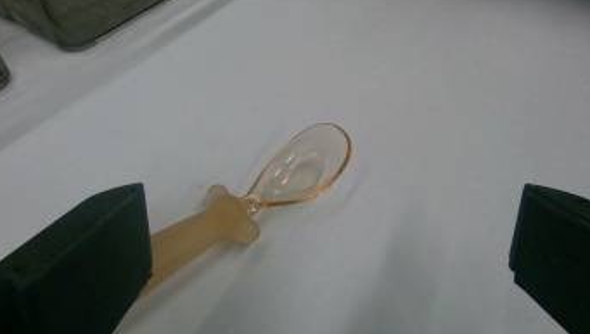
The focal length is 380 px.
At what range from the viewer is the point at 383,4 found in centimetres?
26.2

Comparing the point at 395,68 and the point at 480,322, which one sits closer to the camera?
the point at 480,322

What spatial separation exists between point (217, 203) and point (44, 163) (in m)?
0.07

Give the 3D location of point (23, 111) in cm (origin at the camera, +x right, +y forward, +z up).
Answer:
(-12.2, 16.7, 2.5)

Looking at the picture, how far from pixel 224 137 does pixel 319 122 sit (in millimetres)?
47

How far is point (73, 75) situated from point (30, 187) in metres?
0.07

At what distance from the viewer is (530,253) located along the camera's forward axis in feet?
0.25

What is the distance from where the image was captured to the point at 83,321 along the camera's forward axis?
0.202 feet

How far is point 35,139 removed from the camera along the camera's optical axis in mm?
159

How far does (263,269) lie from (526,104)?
176 mm

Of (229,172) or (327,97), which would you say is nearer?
(229,172)

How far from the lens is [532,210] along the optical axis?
75 mm

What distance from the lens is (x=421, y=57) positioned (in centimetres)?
22.7

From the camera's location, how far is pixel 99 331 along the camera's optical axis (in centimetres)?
6.6

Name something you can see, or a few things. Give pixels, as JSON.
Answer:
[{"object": "clear amber spoon", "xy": [301, 167]}]

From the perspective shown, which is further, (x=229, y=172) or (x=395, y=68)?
(x=395, y=68)

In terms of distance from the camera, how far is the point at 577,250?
66 millimetres

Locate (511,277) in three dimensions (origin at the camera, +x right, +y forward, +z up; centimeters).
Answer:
(8.3, 14.3, -4.3)
